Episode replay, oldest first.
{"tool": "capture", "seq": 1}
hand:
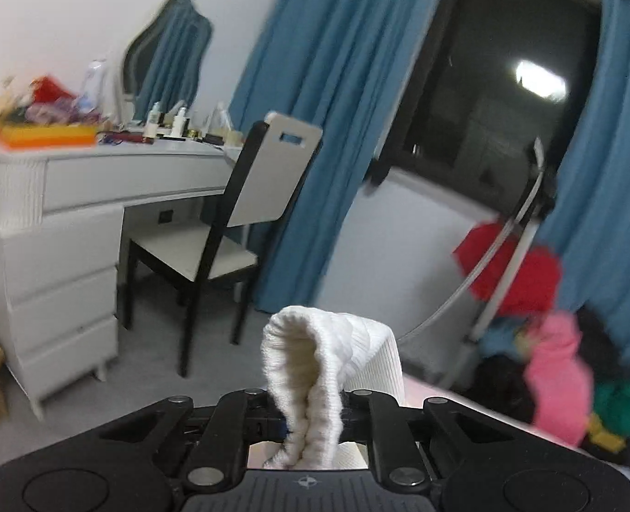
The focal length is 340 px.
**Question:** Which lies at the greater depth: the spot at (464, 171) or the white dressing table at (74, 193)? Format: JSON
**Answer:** {"answer": "spot at (464, 171)"}

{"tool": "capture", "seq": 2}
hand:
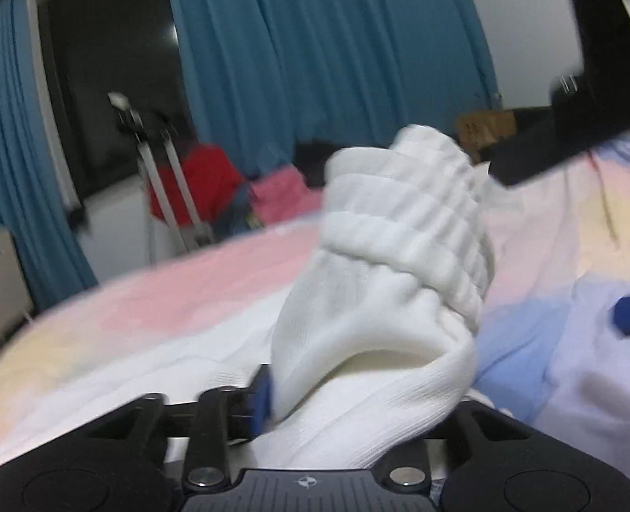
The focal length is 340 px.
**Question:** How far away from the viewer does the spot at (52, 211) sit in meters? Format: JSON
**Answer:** {"answer_m": 1.41}

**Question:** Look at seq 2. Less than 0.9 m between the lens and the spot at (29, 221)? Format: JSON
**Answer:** {"answer": false}

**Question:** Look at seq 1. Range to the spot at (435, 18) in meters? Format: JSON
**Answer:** {"answer_m": 1.40}

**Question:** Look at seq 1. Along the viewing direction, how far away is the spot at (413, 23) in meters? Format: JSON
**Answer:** {"answer_m": 1.33}

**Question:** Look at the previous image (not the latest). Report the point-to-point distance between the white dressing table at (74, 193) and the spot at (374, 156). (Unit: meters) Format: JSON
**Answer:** {"answer_m": 1.35}

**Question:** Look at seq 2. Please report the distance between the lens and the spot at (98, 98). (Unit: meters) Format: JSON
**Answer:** {"answer_m": 1.44}

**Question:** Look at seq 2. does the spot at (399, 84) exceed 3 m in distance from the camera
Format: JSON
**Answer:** {"answer": false}

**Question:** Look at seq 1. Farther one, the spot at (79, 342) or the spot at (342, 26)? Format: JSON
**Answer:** {"answer": "spot at (342, 26)"}

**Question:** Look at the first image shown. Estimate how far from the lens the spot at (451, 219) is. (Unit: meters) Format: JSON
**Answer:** {"answer_m": 1.53}

